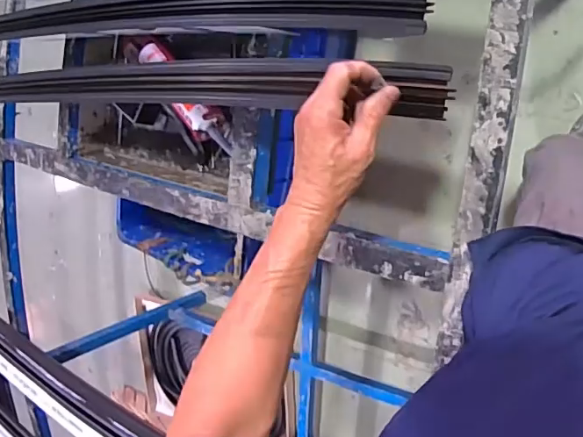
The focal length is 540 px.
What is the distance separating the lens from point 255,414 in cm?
41.9

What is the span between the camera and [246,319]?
1.445ft

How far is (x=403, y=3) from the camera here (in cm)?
49.8

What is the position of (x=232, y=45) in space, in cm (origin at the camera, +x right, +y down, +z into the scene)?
(-10.3, -26.7, 82.0)

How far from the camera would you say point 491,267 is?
52.4 cm

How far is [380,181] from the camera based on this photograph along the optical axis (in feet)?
5.107

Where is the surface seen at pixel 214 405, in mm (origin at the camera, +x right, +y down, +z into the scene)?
(-67, 145, 410)

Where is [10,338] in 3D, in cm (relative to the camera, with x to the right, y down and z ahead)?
(-76.2, 29.4, 126.6)

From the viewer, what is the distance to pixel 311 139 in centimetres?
45.1

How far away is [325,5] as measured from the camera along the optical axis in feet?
1.826

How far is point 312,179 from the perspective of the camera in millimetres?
456

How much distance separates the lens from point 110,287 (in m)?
2.338
